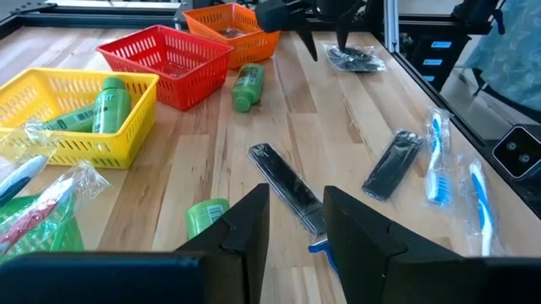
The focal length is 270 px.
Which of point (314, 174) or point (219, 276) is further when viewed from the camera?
point (314, 174)

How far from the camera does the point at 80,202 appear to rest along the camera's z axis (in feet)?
0.61

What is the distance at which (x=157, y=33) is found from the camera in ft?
1.45

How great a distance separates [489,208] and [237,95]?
12.11 inches

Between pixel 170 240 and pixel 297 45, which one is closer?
pixel 170 240

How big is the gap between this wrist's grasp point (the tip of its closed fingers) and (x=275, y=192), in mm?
166

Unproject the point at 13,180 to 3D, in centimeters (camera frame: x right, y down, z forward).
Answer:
(-17.5, 1.8, 18.4)

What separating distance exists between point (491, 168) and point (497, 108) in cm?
252.7

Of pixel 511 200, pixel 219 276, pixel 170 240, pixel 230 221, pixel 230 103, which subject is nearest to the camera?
pixel 219 276

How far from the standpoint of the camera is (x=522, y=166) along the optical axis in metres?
0.28

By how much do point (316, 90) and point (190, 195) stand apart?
0.840 feet

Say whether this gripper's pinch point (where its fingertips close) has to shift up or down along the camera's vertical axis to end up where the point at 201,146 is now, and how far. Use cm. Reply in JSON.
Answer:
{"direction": "up", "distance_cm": 2.8}

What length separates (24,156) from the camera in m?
0.19

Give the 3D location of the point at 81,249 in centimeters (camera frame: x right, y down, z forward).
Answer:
(-14.9, 7.4, 21.1)

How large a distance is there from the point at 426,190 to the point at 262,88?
0.865 feet

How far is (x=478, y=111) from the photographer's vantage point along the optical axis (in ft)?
7.27

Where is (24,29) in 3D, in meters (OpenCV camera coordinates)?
(-0.503, -0.255, 0.552)

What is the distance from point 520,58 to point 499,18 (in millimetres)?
1911

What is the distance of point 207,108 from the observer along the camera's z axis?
37.5cm

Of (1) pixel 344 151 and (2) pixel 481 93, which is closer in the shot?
(1) pixel 344 151

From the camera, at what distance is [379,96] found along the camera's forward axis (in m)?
0.42

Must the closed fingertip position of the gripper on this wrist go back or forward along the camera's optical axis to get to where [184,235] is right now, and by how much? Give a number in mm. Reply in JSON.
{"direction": "forward", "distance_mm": 126}

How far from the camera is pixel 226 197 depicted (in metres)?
0.27

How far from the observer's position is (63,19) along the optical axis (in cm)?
56.7

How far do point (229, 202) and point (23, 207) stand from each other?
15.0 cm

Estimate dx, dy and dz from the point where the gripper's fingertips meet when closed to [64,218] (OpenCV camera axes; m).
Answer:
(-0.148, 0.023, 0.071)

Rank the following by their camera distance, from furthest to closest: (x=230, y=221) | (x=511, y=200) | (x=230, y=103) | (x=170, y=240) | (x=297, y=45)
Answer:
1. (x=297, y=45)
2. (x=230, y=103)
3. (x=511, y=200)
4. (x=170, y=240)
5. (x=230, y=221)
